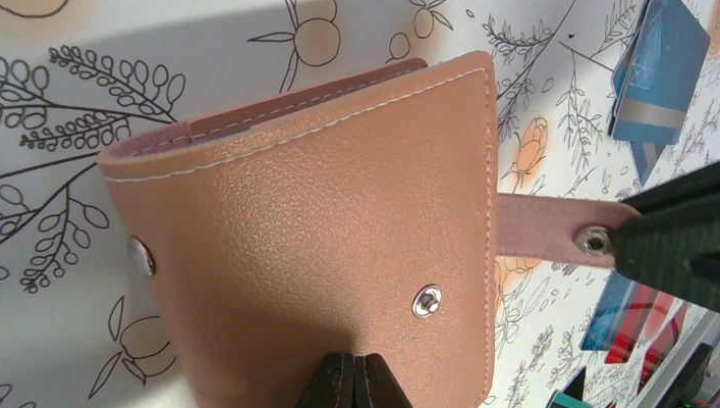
Q1. For this photo, is the point at (553,39) or the point at (562,345) closer to the camera?
A1. point at (553,39)

Q2. Compute the depth of the point at (321,89) in camera coordinates. In mm, please. No need to be exact. Leave out the unit.
A2. 90

Q3. distance from the point at (321,89) to the point at (553,39), in mm? No need to be exact. Leave out the unit.
A3. 90

Q4. I'm wondering how far the point at (662,112) is from the point at (562,345). In mm, please. No need to be exact. Leave out the unit.
A4. 123

Q5. How far into the scene is the point at (662,112), counting from the camera, in mm? No need to be exact. Leave out the unit.
A5. 216

